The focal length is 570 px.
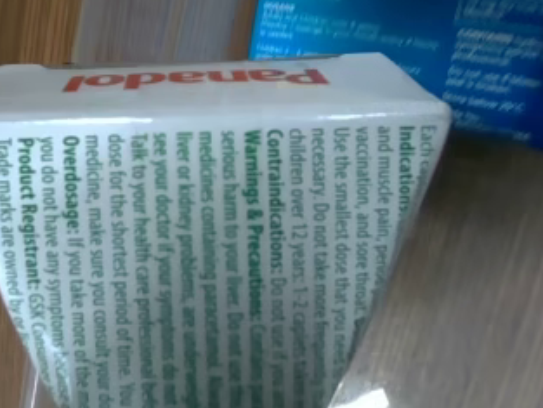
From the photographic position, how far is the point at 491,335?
0.621 ft

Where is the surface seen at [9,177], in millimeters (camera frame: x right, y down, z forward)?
(-26, -3, 53)

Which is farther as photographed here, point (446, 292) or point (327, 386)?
point (446, 292)

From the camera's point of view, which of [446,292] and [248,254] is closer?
[248,254]

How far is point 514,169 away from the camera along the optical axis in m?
0.180

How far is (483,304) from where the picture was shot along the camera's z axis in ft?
0.619

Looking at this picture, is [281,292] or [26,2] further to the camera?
[26,2]

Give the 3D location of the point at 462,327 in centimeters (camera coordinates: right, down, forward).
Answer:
(6.1, 4.0, 19.2)

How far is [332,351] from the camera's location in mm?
63

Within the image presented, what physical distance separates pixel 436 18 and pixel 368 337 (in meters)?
0.110

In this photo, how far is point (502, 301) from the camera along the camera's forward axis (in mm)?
187

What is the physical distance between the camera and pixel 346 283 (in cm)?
6.0

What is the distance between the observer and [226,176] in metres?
0.055

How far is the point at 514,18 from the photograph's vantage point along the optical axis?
0.446 feet

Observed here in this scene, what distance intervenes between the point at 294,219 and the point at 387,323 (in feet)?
0.496

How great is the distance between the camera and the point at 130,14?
0.692 feet

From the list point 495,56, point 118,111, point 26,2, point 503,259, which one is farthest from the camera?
point 26,2

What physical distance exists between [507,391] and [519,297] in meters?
0.031

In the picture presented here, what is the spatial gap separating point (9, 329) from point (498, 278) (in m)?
0.208

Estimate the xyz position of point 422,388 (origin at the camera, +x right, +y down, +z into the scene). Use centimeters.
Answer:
(5.0, 6.2, 19.9)

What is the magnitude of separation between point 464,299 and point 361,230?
14.4 centimetres

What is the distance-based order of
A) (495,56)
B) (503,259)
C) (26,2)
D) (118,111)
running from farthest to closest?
(26,2) > (503,259) > (495,56) > (118,111)
